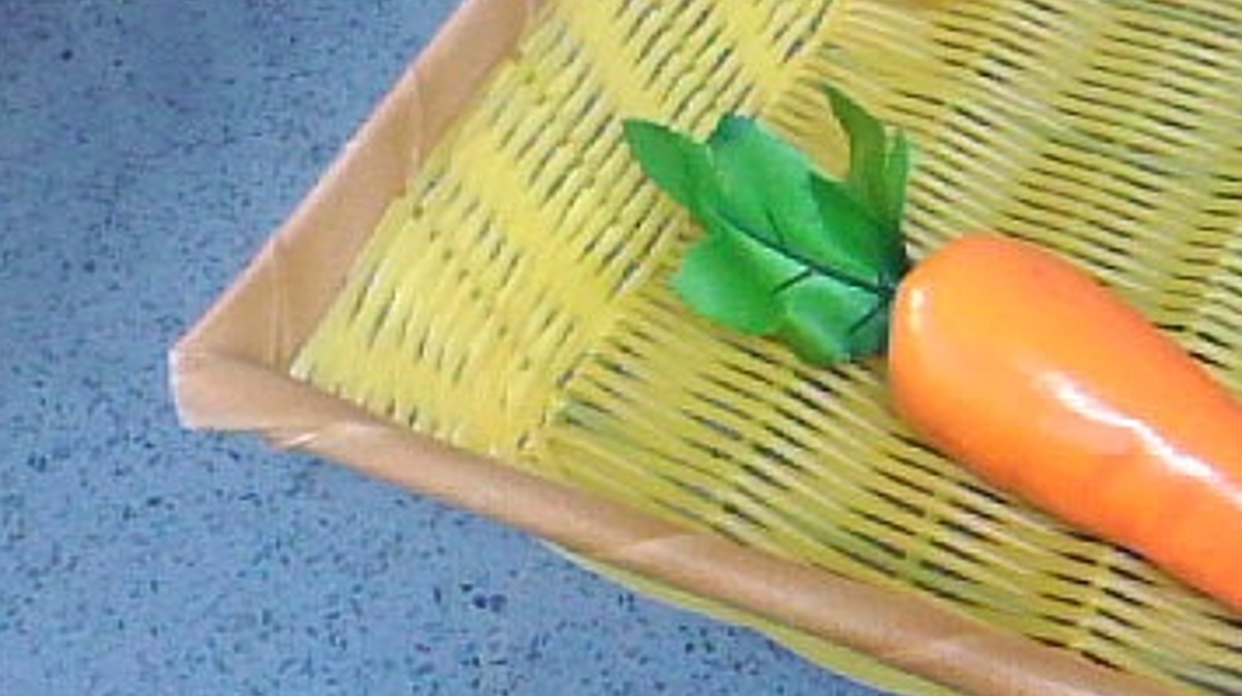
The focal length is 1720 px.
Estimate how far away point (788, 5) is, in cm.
38.0
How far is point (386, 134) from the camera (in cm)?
29.0
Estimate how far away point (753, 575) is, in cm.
23.9
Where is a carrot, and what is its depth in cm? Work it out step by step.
Pixel: (1030, 372)
Edges: (1060, 516), (1168, 335)
Apparent size = sqrt((1168 - 1060)^2 + (516 - 335)^2) = 211 px
Physical size ≈ 3.8 cm
Distance from the camera = focal length * physical size / apparent size = 1720 * 3.8 / 211 = 31.0 cm
